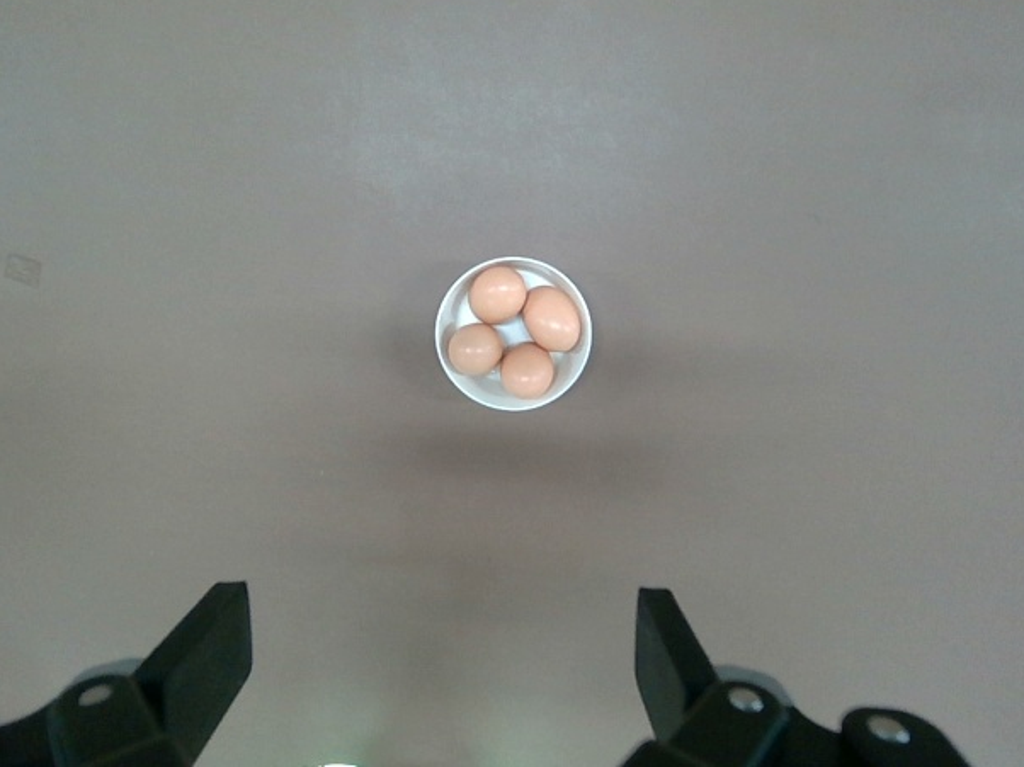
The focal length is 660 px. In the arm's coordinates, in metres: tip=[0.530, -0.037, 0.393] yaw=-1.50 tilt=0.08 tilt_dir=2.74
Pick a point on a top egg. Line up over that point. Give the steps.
Top egg: at (497, 291)
Where the gripper would land: (490, 354)
Offset right in the image ≈ 0.005 m
Offset up in the image ≈ 0.048 m
Image right, in the arm's axes = (cos(yaw), sin(yaw)) = (cos(-1.50), sin(-1.50)) = (0.071, -0.997)
Image up, in the arm's axes = (-sin(yaw), cos(yaw)) = (0.997, 0.071)
Move = offset right · image right + offset up · image up = 0.005 · (0.071, -0.997) + 0.048 · (0.997, 0.071) = (0.048, -0.002) m
Target = tip + move = (0.530, -0.037) + (0.048, -0.002) = (0.578, -0.039) m
Length of the move = √(0.048² + (-0.002)²) = 0.048 m
Already lined up (within 0.02 m)? 0.048 ≥ 0.02, so no
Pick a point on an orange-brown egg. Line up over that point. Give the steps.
Orange-brown egg: at (550, 315)
Where the gripper would land: (490, 354)
Offset right in the image ≈ 0.045 m
Offset up in the image ≈ 0.029 m
Image right, in the arm's axes = (cos(yaw), sin(yaw)) = (cos(-1.50), sin(-1.50)) = (0.071, -0.997)
Image up, in the arm's axes = (-sin(yaw), cos(yaw)) = (0.997, 0.071)
Move = offset right · image right + offset up · image up = 0.045 · (0.071, -0.997) + 0.029 · (0.997, 0.071) = (0.032, -0.043) m
Target = tip + move = (0.530, -0.037) + (0.032, -0.043) = (0.562, -0.080) m
Length of the move = √(0.032² + (-0.043)²) = 0.054 m
Already lined up (within 0.02 m)? 0.054 ≥ 0.02, so no
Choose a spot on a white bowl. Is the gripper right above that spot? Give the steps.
White bowl: at (485, 392)
Where the gripper would land: (490, 354)
Offset right in the image ≈ -0.005 m
Offset up in the image ≈ -0.032 m
Image right, in the arm's axes = (cos(yaw), sin(yaw)) = (cos(-1.50), sin(-1.50)) = (0.071, -0.997)
Image up, in the arm's axes = (-sin(yaw), cos(yaw)) = (0.997, 0.071)
Move = offset right · image right + offset up · image up = -0.005 · (0.071, -0.997) + (-0.032) · (0.997, 0.071) = (-0.032, 0.003) m
Target = tip + move = (0.530, -0.037) + (-0.032, 0.003) = (0.498, -0.034) m
Length of the move = √((-0.032)² + 0.003²) = 0.032 m
Lined up (within 0.02 m)? 0.032 ≥ 0.02, so no
